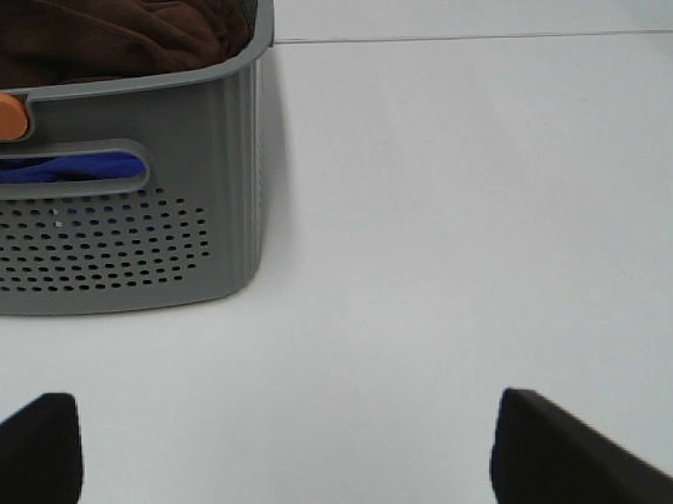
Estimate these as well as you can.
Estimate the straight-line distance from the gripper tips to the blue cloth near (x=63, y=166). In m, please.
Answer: ~0.28 metres.
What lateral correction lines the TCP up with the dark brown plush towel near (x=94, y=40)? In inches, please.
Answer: 5 inches left.
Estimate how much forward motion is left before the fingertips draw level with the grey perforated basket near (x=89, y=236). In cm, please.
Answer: ~26 centimetres.
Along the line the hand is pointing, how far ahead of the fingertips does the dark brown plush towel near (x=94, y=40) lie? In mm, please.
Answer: ~366 millimetres.
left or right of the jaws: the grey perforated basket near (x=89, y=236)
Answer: Left.
